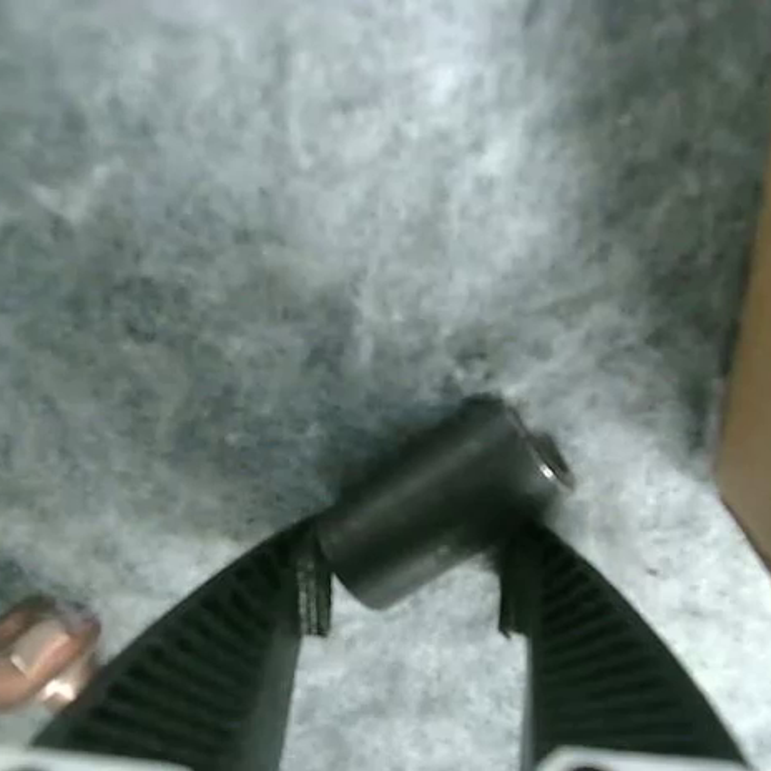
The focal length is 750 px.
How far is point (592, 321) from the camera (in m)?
0.118
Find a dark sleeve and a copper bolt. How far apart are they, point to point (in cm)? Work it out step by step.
Dark sleeve: pixel (437, 500), depth ≈ 11.7 cm
Copper bolt: pixel (39, 652), depth ≈ 13.1 cm
Difference in the image plane ≈ 7.4 cm
Depth difference = 13.1 − 11.7 = 1.4 cm
Total distance = √(difference in the image plane² + depth difference²) = √(7.4² + 1.4²) = 7.5 cm
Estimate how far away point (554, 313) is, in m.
0.118
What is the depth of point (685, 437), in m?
0.126
